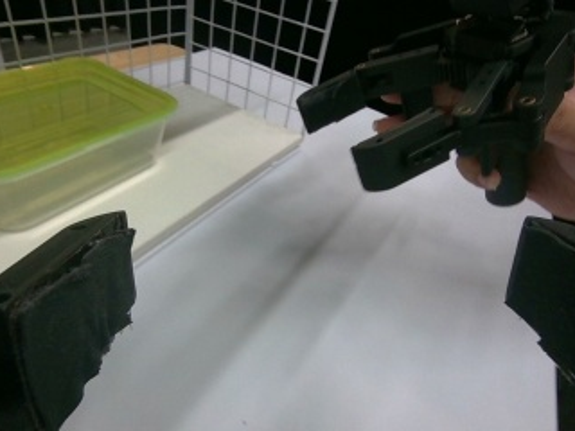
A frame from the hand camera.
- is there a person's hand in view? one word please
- yes
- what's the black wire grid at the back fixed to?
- the wire grid is light grey, not black
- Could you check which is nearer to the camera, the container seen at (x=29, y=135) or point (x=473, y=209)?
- The container seen at (x=29, y=135)
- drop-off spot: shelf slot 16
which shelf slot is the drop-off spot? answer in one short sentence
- the drop-off spot is shelf slot 16.
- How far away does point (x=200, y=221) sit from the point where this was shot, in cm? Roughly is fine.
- 29 centimeters
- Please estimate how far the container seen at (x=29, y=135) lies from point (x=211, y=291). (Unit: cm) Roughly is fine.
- 20 centimeters
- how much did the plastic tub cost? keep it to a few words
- can't tell from a photo
